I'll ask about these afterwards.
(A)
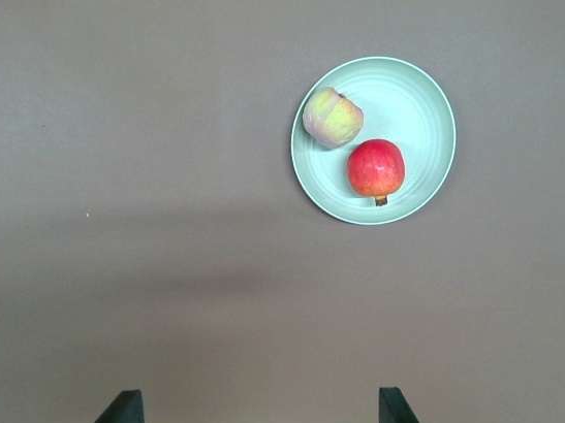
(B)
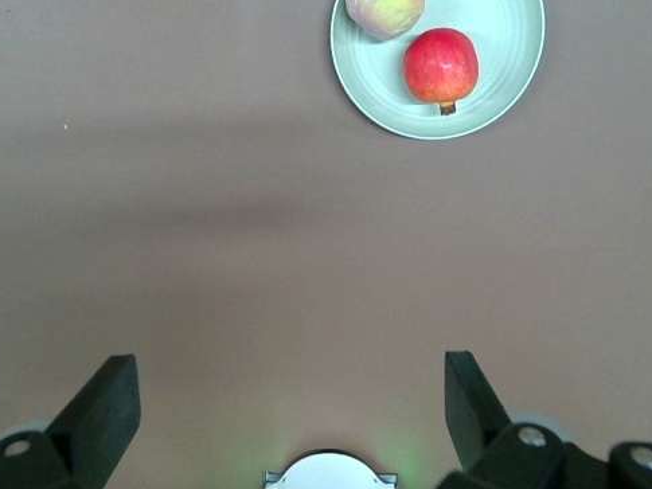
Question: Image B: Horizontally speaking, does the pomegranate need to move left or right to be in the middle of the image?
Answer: Left.

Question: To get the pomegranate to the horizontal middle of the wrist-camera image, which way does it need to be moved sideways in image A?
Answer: Left.

